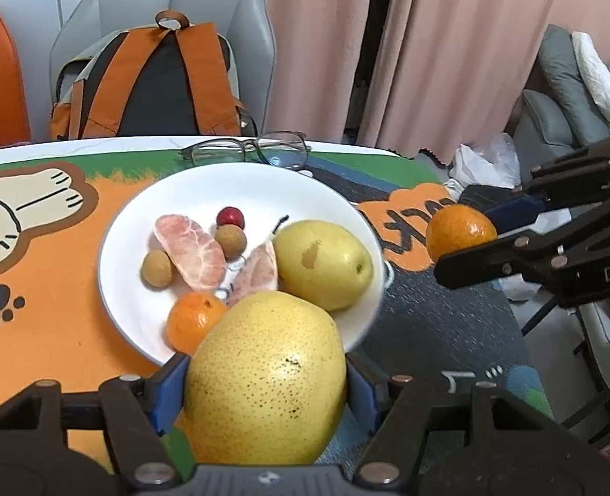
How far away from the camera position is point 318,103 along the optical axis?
155.6cm

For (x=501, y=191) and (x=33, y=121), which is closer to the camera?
(x=33, y=121)

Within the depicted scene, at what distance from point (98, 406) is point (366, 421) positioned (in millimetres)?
78

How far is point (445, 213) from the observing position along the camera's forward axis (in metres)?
0.186

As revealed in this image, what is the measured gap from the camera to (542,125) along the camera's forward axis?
149.6 centimetres

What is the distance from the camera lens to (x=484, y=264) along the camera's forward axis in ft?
0.525

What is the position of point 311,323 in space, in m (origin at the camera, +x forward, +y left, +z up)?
(0.135, -0.002, -0.027)

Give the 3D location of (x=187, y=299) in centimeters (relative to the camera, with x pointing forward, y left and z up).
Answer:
(22.8, 7.2, -3.2)

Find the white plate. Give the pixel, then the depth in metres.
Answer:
(127, 297), 0.239 metres

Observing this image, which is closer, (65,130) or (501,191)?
(65,130)

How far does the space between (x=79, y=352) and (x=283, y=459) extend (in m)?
0.194

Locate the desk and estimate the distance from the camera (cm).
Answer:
(13, 369), 20.7 cm

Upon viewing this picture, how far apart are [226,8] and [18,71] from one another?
53.4cm

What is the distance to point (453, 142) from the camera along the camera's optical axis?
180.0 cm

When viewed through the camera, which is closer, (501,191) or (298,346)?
(298,346)

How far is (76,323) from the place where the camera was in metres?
0.245

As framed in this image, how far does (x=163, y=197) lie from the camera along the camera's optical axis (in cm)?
30.0

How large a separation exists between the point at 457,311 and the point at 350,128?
1.692 metres

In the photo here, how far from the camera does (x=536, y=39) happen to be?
1.405 m
